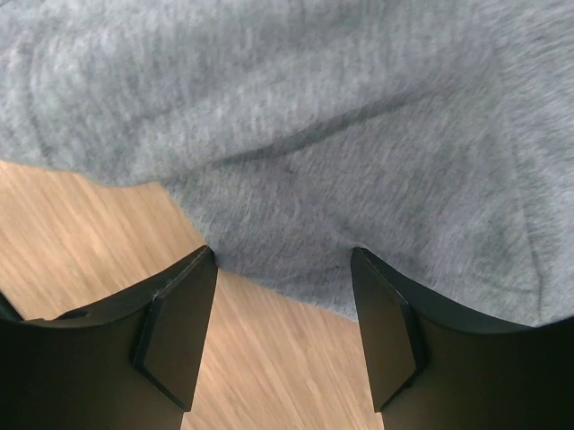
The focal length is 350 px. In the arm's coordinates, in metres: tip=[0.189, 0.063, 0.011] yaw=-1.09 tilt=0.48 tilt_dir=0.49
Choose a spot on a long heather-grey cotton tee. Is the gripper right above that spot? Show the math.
Long heather-grey cotton tee: pixel (285, 85)
Where the gripper would land: (281, 256)
Gap right in the image ≈ 0.001 m
Gap up in the image ≈ 0.069 m
Image right, in the arm's axes = (cos(yaw), sin(yaw)) = (cos(-1.09), sin(-1.09)) = (0.462, -0.887)
Image up, in the arm's axes = (-sin(yaw), cos(yaw)) = (0.887, 0.462)
Move = gap right × image right + gap up × image up = 0.001 × (0.462, -0.887) + 0.069 × (0.887, 0.462) = (0.062, 0.031) m
New position = tip + move = (0.189, 0.063) + (0.062, 0.031) = (0.251, 0.094) m
Distance to move = √(0.062² + 0.031²) = 0.069 m
Lined up (within 0.02 m)? 0.069 ≥ 0.02, so no
